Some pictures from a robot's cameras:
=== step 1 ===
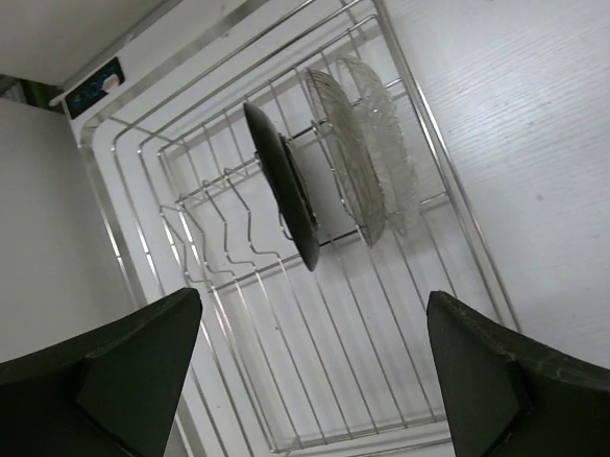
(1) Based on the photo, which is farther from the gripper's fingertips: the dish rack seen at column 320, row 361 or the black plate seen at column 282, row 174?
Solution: the dish rack
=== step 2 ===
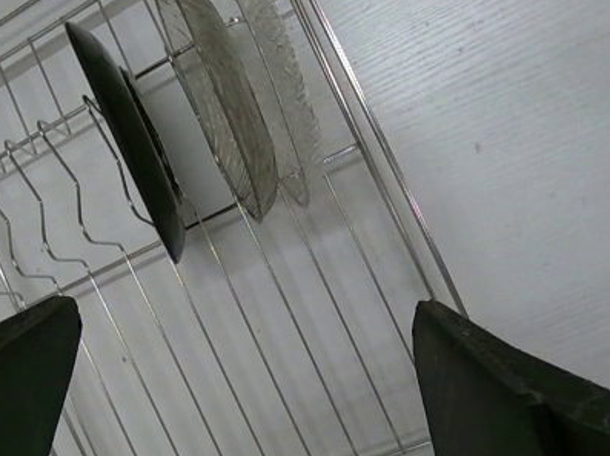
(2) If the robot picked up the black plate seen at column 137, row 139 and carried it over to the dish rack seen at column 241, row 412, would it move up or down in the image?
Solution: down
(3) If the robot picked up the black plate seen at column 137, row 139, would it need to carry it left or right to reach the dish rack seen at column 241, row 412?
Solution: right
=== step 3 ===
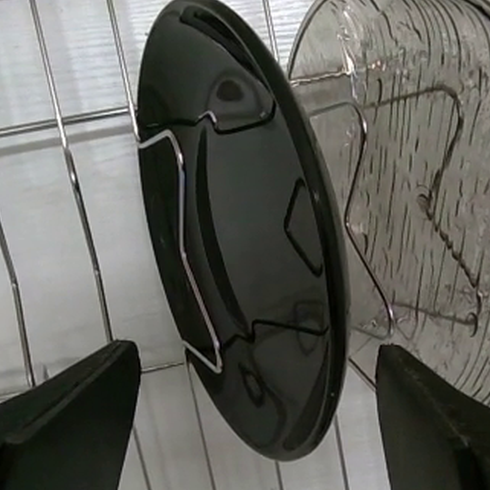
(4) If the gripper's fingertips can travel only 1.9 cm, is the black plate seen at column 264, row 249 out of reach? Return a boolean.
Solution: true
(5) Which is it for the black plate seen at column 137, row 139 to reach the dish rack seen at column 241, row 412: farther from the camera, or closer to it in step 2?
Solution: farther
